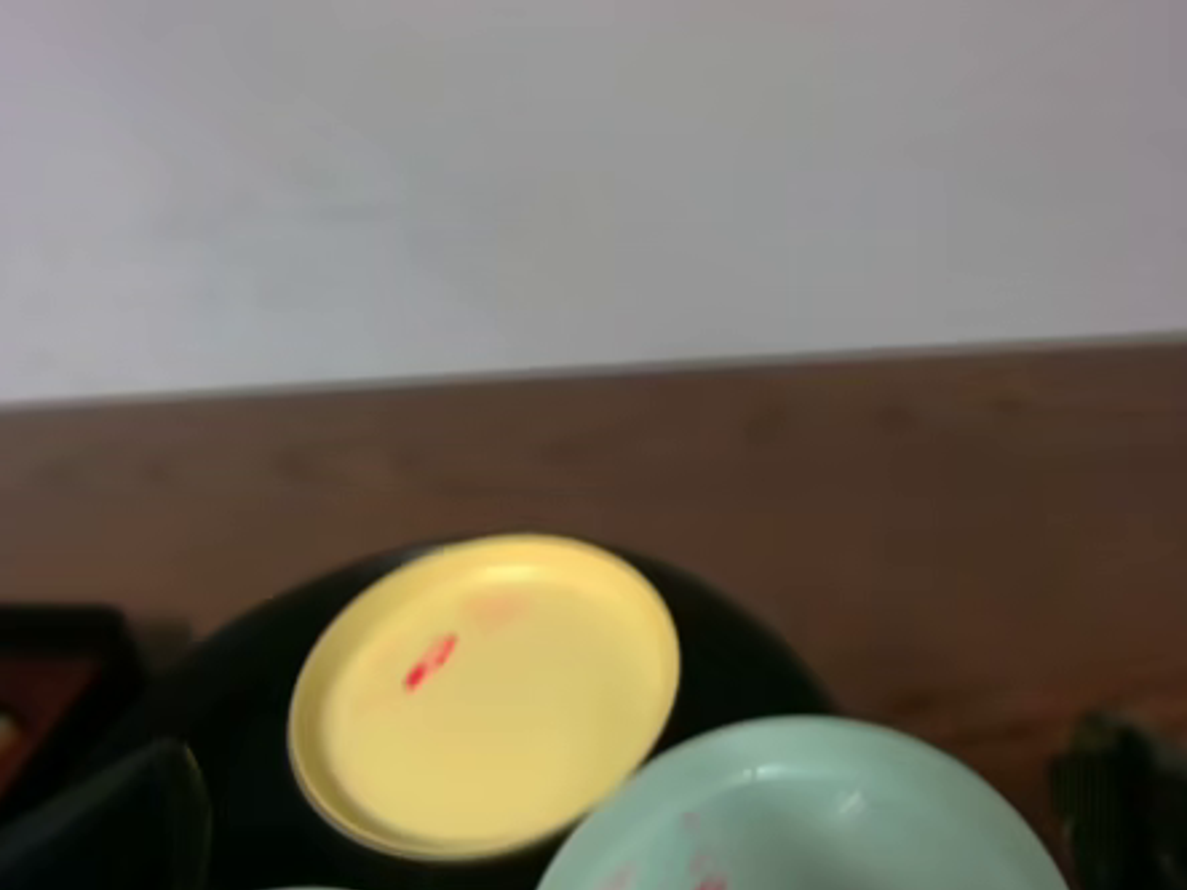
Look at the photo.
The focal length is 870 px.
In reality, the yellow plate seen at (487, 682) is 18.0 centimetres wide.
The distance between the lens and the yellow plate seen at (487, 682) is 42.8 centimetres.
